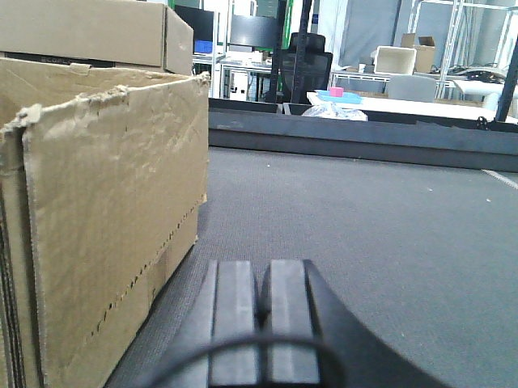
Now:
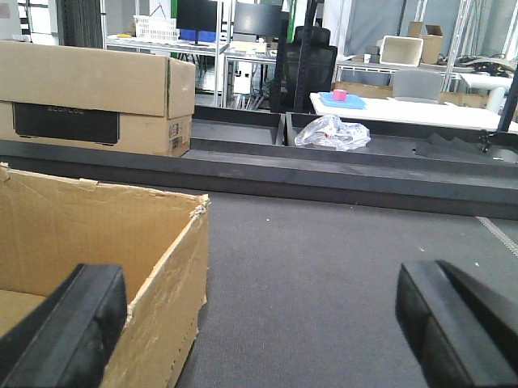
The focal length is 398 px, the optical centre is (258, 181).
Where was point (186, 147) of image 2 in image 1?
hidden
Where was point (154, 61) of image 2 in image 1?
[151, 8]
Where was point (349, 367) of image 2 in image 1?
[361, 267]
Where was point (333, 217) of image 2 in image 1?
[336, 166]
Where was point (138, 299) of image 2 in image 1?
[134, 90]
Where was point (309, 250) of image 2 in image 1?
[313, 187]
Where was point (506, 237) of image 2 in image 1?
[515, 183]
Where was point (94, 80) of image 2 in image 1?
[89, 28]
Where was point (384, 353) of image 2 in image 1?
[397, 258]
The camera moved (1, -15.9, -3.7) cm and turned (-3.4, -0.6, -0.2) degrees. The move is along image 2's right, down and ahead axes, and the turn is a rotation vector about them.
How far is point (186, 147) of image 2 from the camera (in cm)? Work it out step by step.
In image 1: hidden, so can't triangulate
Depth ≈ 110.8 cm
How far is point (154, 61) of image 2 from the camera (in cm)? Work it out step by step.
In image 1: (151, 8)
Lens distortion: small
With the camera's turn undone = (151, 8) rotated by (3.4, 0.6, 0.2) degrees = (153, -21)
Parallax in y = -21 - 61 = -82 px
Pixels from centre = -21 - 181 = -202 px
Depth = (focal length · move down - pixels from centre · move ahead) / parallax = (398 · (-15.9) - (-202) · (-3.7)) / (-82) = (-6328.2 - 747.4) / (-82) = -7075.6 / (-82) = 86.3 cm
